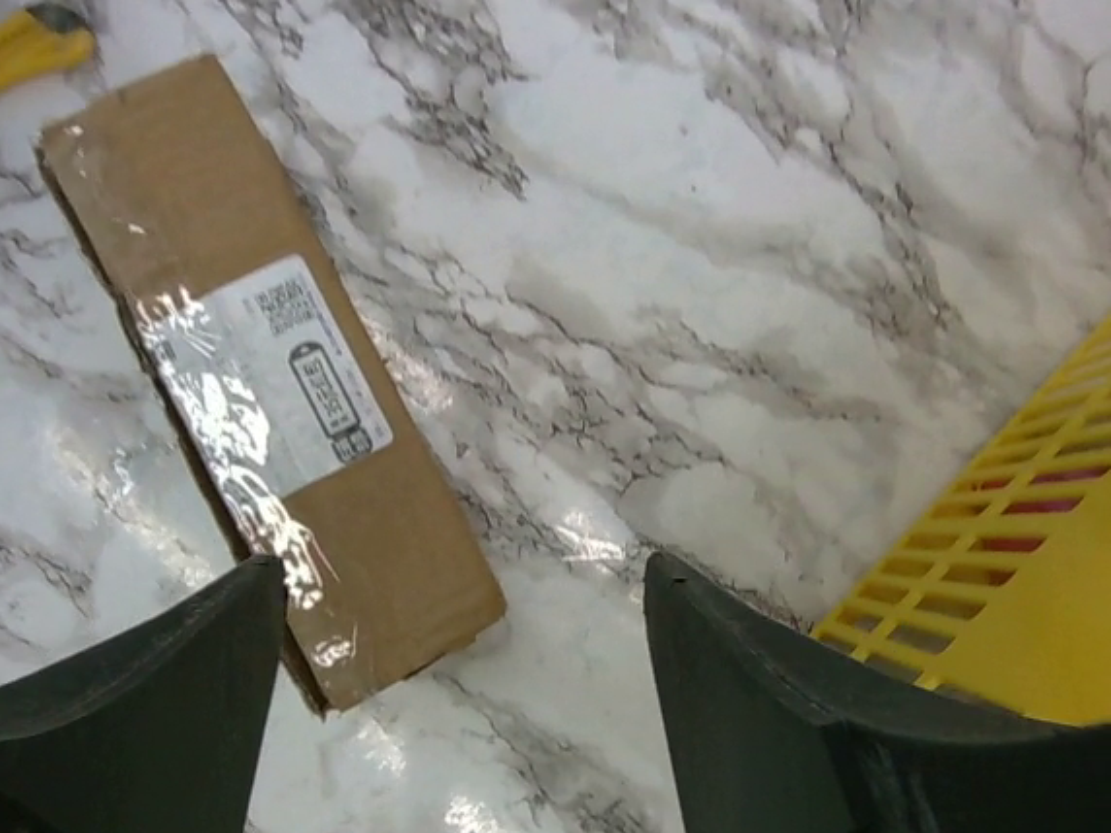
Is the width of the box located at (319, 470) greater than 1 inch? True or false? True.
Using the yellow cutter as the origin, is the box located at (319, 470) up or down along the image's vertical axis? down
Which horizontal direction in the frame leads the yellow cutter to the box located at (319, 470)? right
